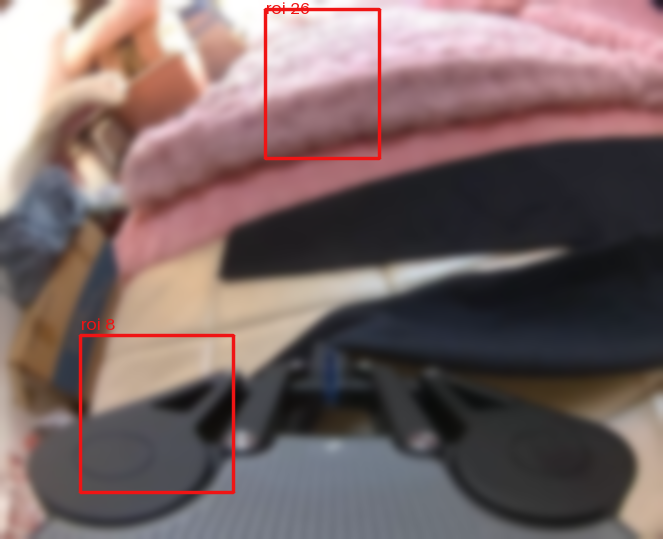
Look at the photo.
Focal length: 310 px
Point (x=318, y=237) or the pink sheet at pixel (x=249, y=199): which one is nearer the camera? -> Point (x=318, y=237).
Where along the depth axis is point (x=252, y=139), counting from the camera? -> About 415 millimetres.
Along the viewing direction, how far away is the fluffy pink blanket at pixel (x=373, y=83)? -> About 382 millimetres.
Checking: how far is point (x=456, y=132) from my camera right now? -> About 403 millimetres.
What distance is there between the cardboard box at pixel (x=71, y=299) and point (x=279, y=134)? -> About 994 millimetres.
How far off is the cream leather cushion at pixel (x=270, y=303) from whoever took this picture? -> About 341 millimetres.
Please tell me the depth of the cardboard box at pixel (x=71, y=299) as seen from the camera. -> About 818 millimetres.
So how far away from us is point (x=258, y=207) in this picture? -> About 441 millimetres.
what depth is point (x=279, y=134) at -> About 412 millimetres.
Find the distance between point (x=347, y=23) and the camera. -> About 1142 millimetres.
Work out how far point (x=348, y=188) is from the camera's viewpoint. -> About 408 millimetres.
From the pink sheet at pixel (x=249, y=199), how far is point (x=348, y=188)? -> About 153 millimetres.
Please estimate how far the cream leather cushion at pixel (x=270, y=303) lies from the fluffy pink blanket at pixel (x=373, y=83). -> About 338 millimetres.
